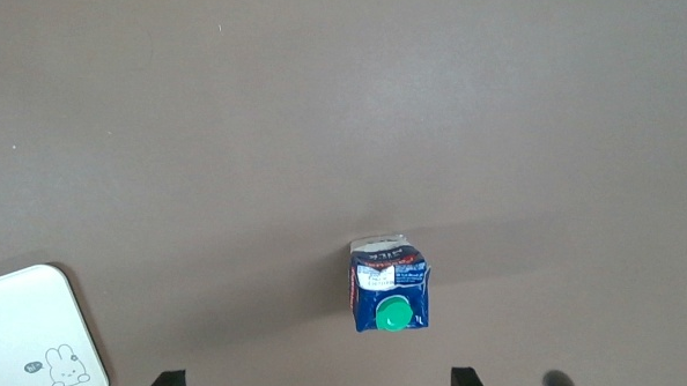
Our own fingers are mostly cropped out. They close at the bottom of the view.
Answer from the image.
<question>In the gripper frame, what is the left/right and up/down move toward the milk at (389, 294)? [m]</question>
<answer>right by 0.051 / down by 0.045</answer>
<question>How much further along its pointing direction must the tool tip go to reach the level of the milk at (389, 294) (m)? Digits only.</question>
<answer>0.251</answer>
